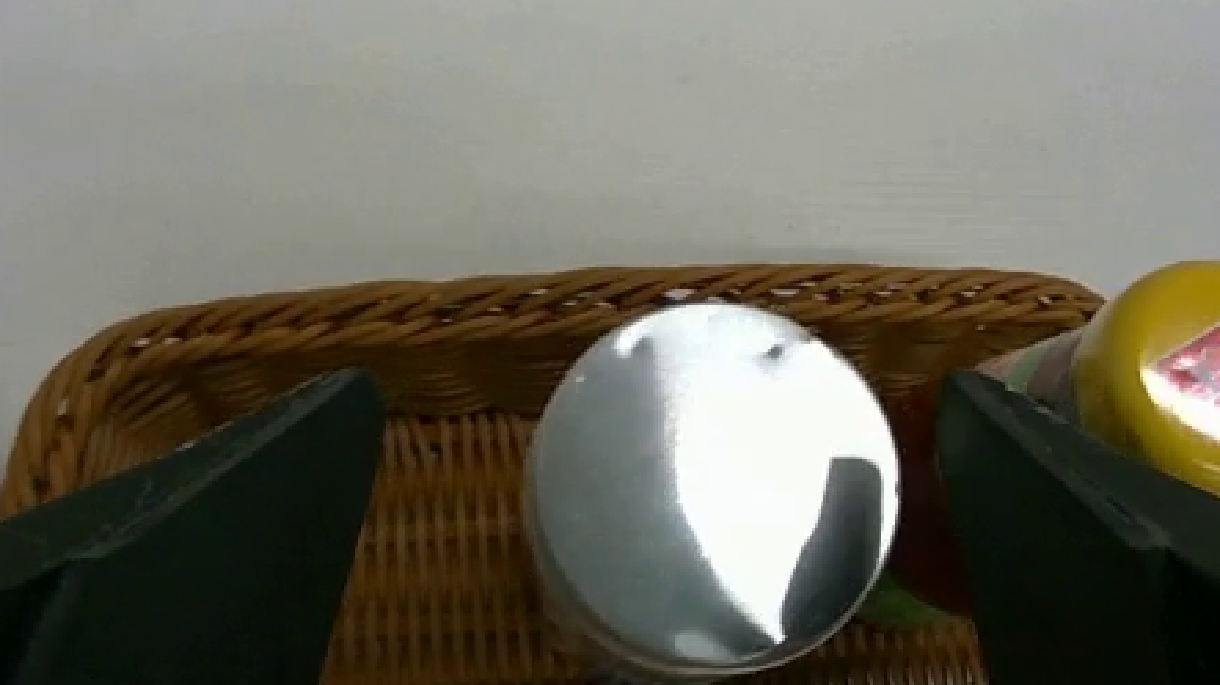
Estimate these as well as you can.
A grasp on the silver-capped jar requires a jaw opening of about 59 mm.
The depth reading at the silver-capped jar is 166 mm.
